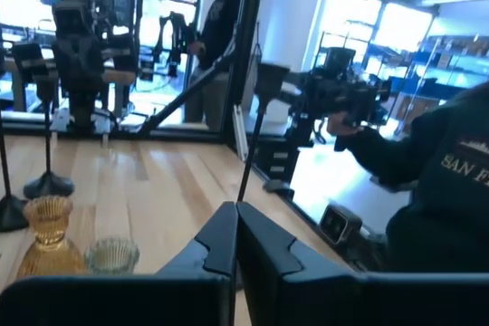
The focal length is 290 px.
Down or up in the picture: which way must the mid-table amber holder seen at <54, 258> go to end up at the black candlestick seen at <52, 185>? Return JSON. Answer: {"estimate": "up"}
To line the gripper up with the mid-table amber holder seen at <54, 258> along the image's horizontal axis, should it move left or right? Return JSON. Answer: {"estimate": "left"}
Which way in the frame, right or left, does the black candlestick seen at <52, 185> need to be nudged to align with the gripper? Return JSON. Answer: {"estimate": "right"}
